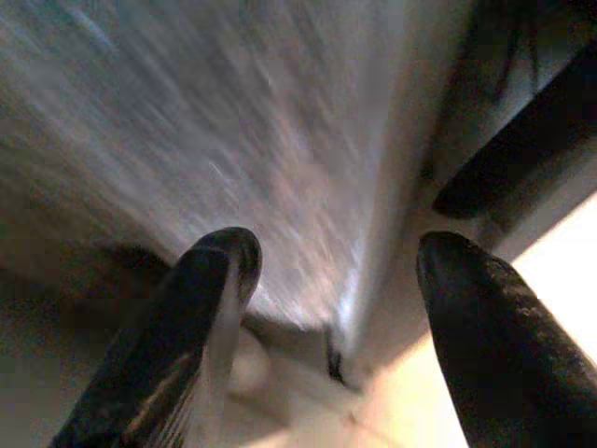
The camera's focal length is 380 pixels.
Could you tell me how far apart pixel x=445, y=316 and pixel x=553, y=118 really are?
Around 67 mm
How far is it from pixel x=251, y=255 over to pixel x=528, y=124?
Around 84 mm
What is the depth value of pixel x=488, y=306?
Around 65 mm
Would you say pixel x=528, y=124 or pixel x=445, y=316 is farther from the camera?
Pixel x=528, y=124
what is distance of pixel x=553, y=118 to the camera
Around 102 mm
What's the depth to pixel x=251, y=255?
Around 102 mm
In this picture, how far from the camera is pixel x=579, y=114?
Around 99 mm
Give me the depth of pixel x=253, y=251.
Around 103 mm
